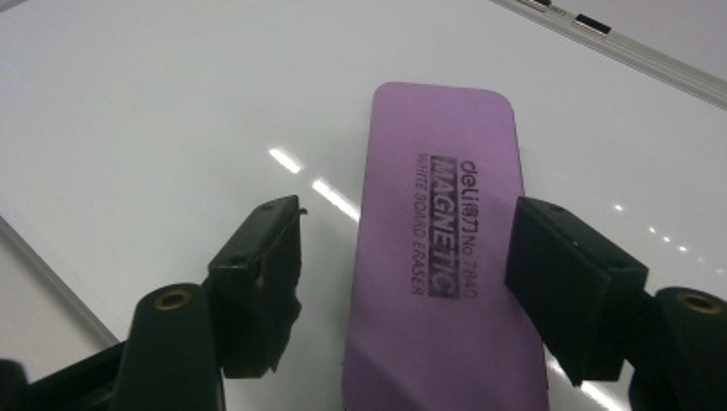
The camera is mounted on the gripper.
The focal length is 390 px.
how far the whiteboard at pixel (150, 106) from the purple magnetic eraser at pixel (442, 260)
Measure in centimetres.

around 14.9 cm

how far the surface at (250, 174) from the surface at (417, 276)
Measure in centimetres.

around 9.1 cm

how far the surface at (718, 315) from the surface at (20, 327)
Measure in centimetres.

around 17.6 cm

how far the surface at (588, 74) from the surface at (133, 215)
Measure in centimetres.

around 21.1 cm

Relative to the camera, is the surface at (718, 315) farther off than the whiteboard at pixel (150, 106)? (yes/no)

no

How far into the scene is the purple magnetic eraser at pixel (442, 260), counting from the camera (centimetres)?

around 9.1 cm

